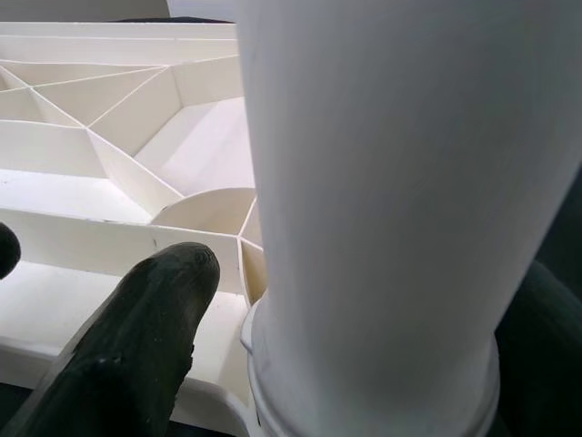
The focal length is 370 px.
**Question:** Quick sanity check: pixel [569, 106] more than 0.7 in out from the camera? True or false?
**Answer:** true

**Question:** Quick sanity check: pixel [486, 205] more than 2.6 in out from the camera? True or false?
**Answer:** false

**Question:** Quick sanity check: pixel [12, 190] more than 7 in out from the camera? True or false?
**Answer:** true

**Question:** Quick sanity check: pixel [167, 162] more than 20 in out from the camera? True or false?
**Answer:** false

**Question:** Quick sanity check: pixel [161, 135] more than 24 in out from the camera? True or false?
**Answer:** false

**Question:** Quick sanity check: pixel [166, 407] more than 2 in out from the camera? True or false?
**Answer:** true

